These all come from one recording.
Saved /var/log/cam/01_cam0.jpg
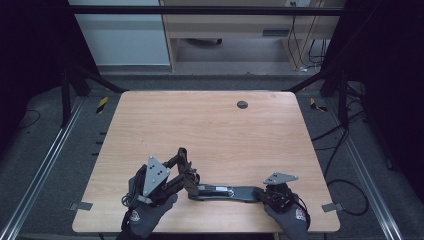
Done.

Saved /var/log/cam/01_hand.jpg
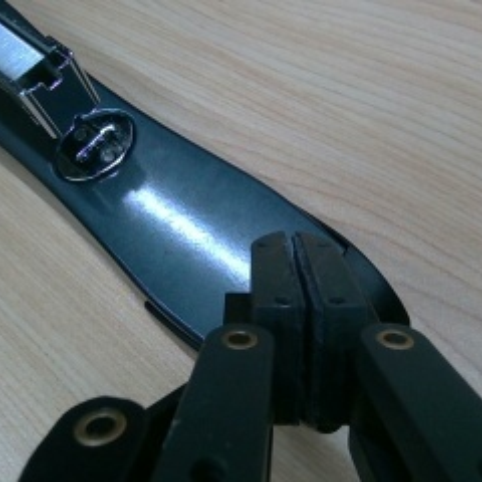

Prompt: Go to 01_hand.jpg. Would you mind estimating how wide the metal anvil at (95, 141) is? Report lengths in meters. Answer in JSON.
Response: {"estimate_m": 0.022}

